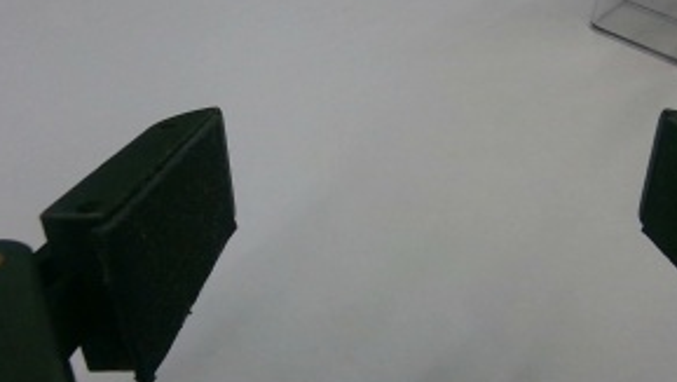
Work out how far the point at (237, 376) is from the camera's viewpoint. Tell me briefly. The point at (237, 376) sits about 15.1 cm away.
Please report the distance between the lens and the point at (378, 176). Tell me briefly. The camera is 20.0 cm from the point at (378, 176).
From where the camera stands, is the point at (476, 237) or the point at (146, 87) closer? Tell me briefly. The point at (476, 237) is closer to the camera.
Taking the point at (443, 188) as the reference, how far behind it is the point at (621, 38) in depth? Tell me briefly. Depth difference is 6.3 cm.
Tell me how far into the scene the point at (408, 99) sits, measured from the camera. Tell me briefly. I'd say 23.1 cm.
